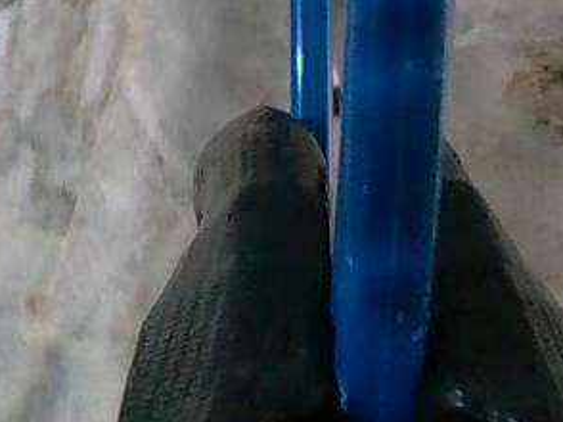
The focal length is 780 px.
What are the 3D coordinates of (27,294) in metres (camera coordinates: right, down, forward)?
(-0.254, 0.082, 0.782)

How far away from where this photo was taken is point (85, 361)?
768mm

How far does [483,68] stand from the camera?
3.056 ft

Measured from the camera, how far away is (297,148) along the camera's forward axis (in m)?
0.082

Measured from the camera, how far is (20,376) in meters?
0.754

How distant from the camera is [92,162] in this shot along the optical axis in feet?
2.740

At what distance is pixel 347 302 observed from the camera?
0.192 ft

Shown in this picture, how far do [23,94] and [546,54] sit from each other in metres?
0.629

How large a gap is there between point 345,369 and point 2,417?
0.751m

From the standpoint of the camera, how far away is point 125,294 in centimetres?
79.5

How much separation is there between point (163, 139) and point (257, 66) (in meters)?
0.143

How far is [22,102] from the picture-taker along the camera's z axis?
2.780ft

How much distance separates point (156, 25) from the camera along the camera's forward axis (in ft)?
2.947

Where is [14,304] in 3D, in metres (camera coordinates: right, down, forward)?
(-0.265, 0.091, 0.776)

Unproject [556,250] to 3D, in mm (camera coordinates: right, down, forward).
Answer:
(302, 41, 870)
